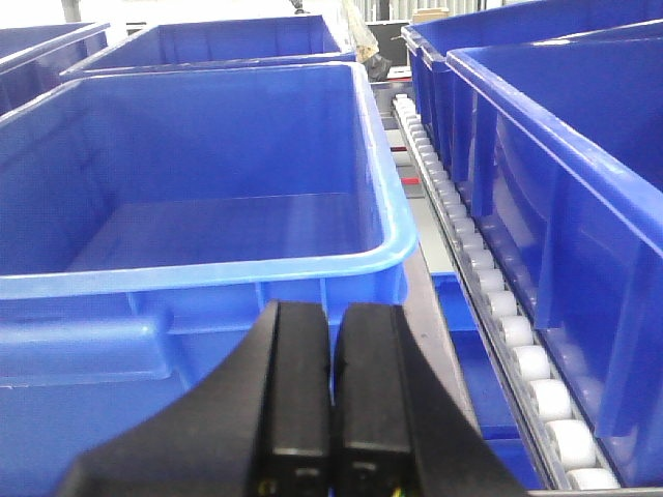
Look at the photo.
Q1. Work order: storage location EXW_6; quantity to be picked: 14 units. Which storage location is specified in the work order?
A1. EXW_6

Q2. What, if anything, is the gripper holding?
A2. Nothing

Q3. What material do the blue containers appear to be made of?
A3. Plastic

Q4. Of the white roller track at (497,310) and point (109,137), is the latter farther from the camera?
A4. yes

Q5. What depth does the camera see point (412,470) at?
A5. approximately 2.8 in

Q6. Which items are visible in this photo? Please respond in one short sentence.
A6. Several blue bins, a track of white rollers, and a dark gripper are visible.

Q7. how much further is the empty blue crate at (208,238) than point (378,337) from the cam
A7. approximately 18.2 in

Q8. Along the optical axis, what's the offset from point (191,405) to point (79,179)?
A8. approximately 18.6 in

